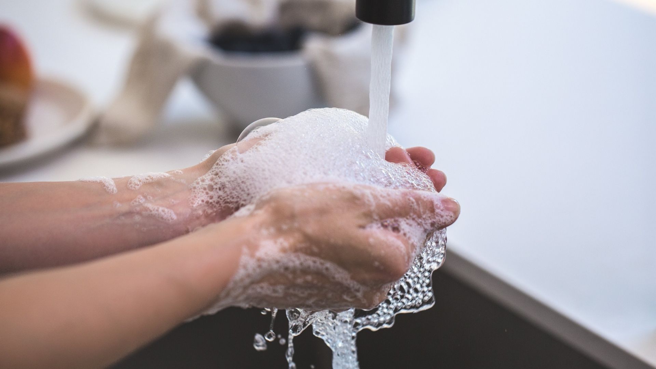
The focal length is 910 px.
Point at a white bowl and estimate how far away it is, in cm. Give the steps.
Position in the image: (257, 84)
Edges: (191, 77), (317, 90)
Size in pixels = sqrt((317 - 191)^2 + (90 - 77)^2) = 127 px
True size: about 14.0 cm
Depth = focal length * true size / size in pixels = 910 * 14.0 / 127 = 100.3 cm
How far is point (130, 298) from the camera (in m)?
0.591
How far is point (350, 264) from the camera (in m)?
0.654
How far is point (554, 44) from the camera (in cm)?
119.7
